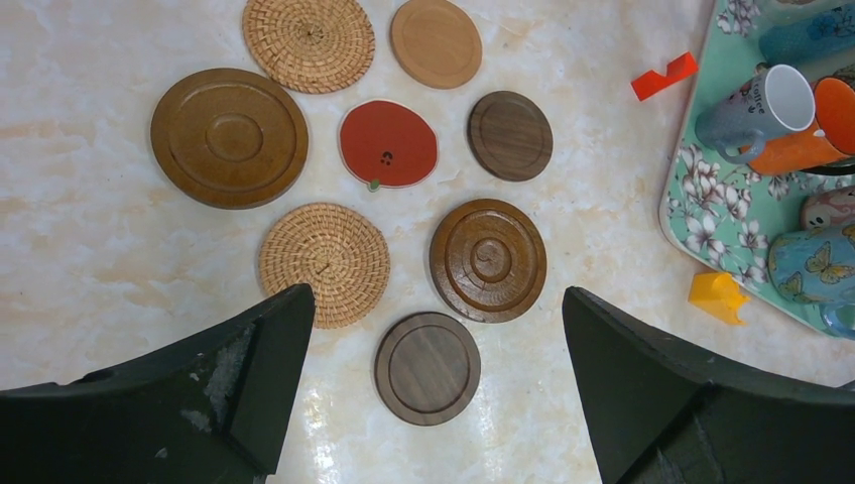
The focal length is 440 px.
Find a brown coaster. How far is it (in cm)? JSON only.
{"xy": [230, 135], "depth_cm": 32.9}
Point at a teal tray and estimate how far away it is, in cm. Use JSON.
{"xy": [728, 209], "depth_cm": 49.8}
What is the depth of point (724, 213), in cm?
49.4
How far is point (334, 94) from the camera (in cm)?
36.9
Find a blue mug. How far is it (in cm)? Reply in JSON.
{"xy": [812, 256], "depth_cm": 45.9}
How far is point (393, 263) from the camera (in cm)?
36.3
